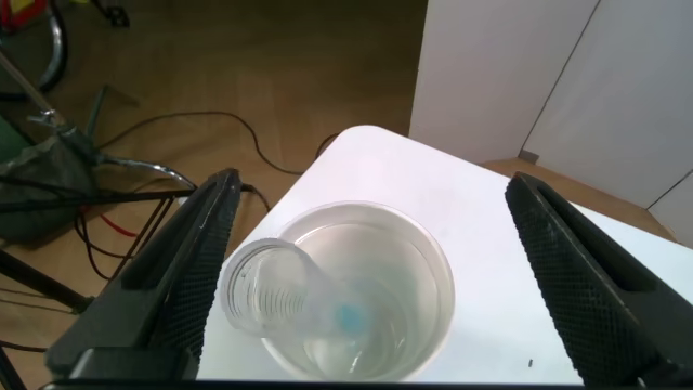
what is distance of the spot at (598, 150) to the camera 101 cm
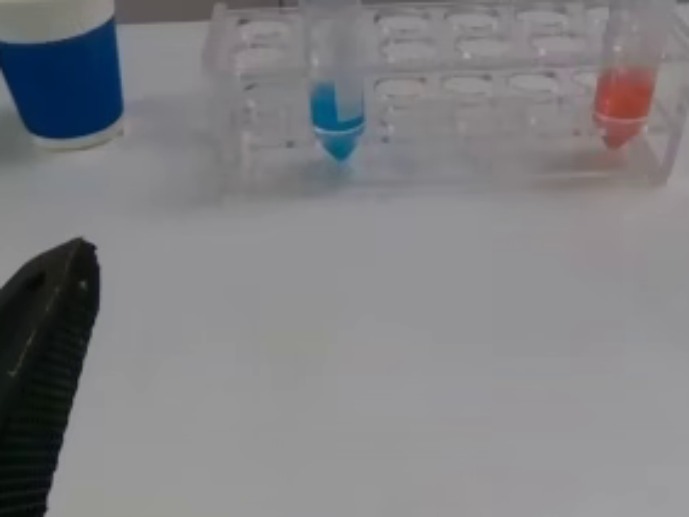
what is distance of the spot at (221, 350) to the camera 33 cm
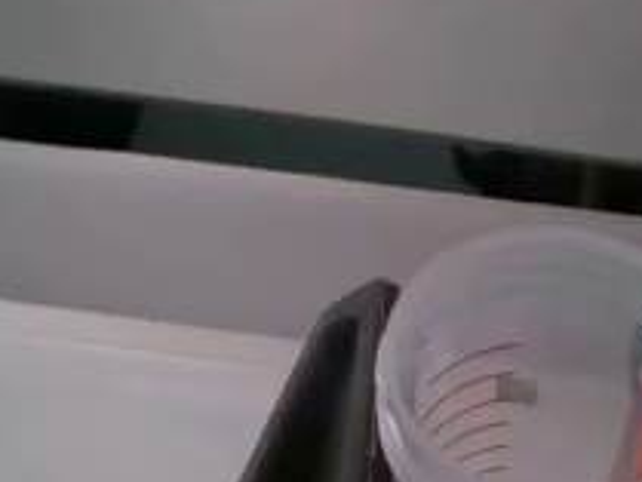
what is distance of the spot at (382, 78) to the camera 158 cm
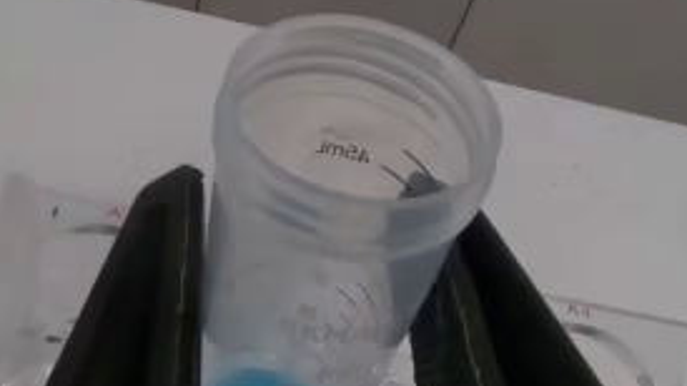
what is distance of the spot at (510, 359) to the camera 9 cm
